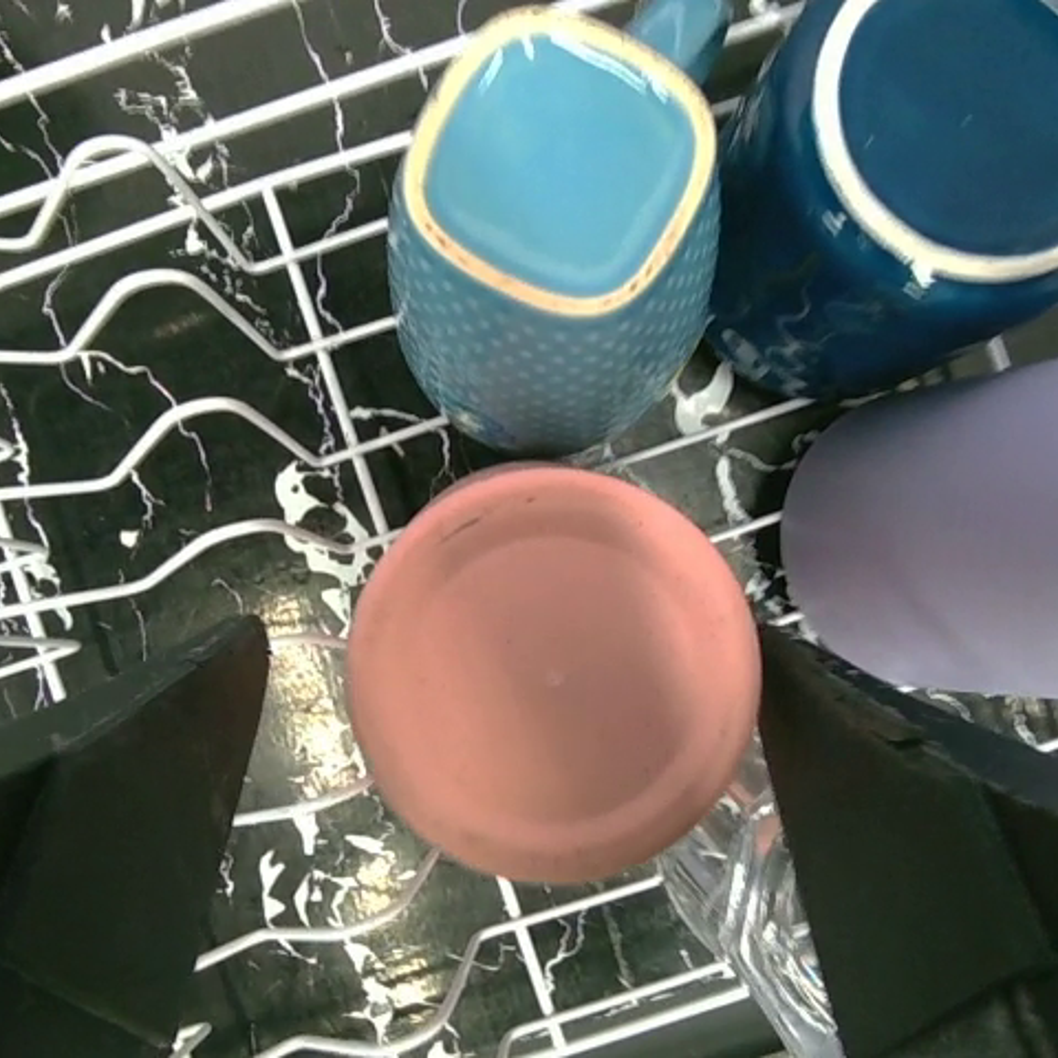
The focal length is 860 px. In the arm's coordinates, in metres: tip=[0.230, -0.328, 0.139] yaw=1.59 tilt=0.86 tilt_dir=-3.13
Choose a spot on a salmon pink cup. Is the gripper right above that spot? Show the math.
Salmon pink cup: pixel (554, 668)
Going straight down, the gripper lands at: (508, 648)
Offset right in the picture ≈ 0.006 m
Offset up in the picture ≈ 0.000 m
Picture right, in the arm's axes = (cos(yaw), sin(yaw)) = (cos(1.59), sin(1.59)) = (-0.019, 1.000)
Picture up, in the arm's axes = (-sin(yaw), cos(yaw)) = (-1.000, -0.019)
Move = offset right × picture right + offset up × picture up = 0.006 × (-0.019, 1.000) + 0.000 × (-1.000, -0.019) = (0.000, 0.006) m
New position = tip + move = (0.230, -0.328) + (0.000, 0.006) = (0.230, -0.322) m
Length of the move = √(0.000² + 0.006²) = 0.006 m
Lined up (within 0.02 m)? 0.006 < 0.02, so yes
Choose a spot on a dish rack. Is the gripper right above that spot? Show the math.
Dish rack: pixel (54, 474)
Going straight down, the gripper lands at: (508, 648)
Offset right in the picture ≈ -0.148 m
Offset up in the picture ≈ 0.038 m
Picture right, in the arm's axes = (cos(yaw), sin(yaw)) = (cos(1.59), sin(1.59)) = (-0.019, 1.000)
Picture up, in the arm's axes = (-sin(yaw), cos(yaw)) = (-1.000, -0.019)
Move = offset right × picture right + offset up × picture up = -0.148 × (-0.019, 1.000) + 0.038 × (-1.000, -0.019) = (-0.035, -0.149) m
New position = tip + move = (0.230, -0.328) + (-0.035, -0.149) = (0.195, -0.477) m
Length of the move = √((-0.035)² + (-0.149)²) = 0.153 m
Lined up (within 0.02 m)? 0.153 ≥ 0.02, so no
